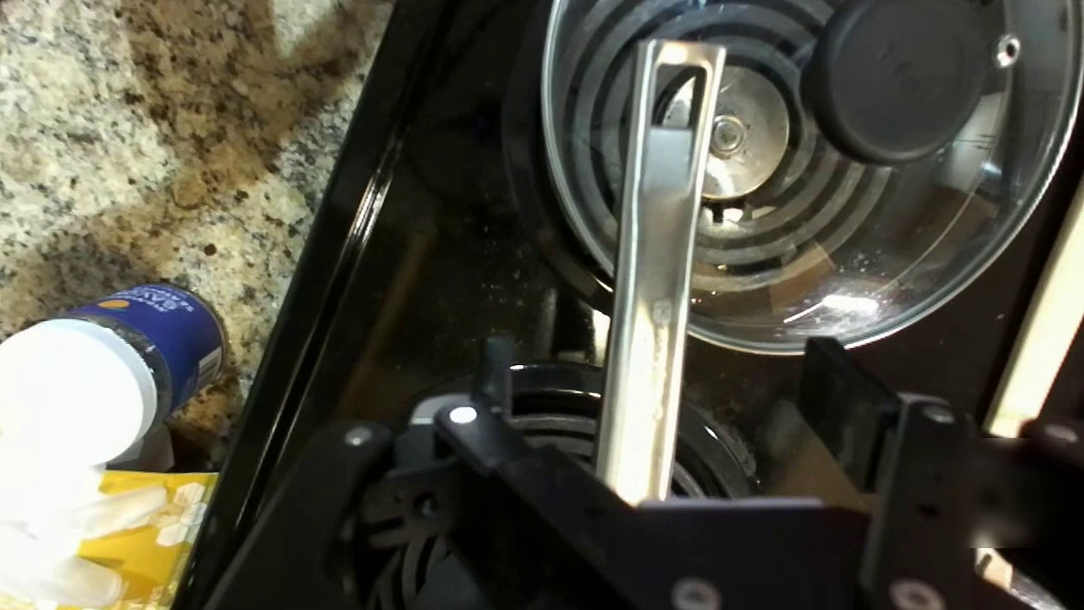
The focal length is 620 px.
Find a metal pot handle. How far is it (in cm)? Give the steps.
Location: (651, 296)
Edge pixels: (617, 267), (690, 276)
Span in pixels = √((690 − 617)² + (276 − 267)²) = 74 px
Real span ≈ 2.0 cm
Distance = focal length × real span / span in pixels = 620 × 2.0 / 74 = 16.8 cm
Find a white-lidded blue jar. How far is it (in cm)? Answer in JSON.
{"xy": [160, 339], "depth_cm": 29.1}
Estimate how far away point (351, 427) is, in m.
0.110
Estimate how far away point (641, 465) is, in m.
0.184
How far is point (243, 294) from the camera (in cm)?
34.0
